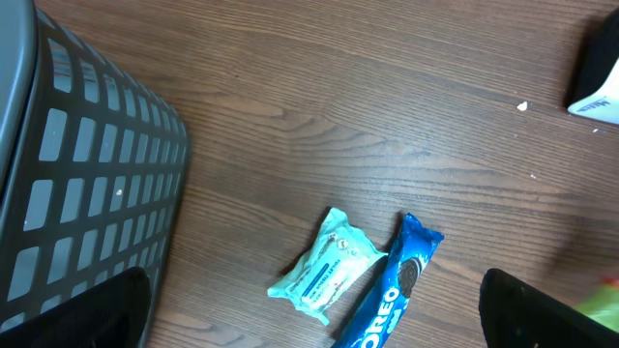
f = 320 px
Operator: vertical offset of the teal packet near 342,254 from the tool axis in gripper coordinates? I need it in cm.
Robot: Down: 16.6 centimetres.
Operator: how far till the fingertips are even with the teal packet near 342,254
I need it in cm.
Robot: 21.0 centimetres.
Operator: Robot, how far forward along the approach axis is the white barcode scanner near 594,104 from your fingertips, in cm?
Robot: 26.4 centimetres.
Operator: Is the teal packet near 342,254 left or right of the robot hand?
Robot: Right.
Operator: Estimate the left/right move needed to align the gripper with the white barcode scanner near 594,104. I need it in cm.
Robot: Right: 30.5 centimetres.
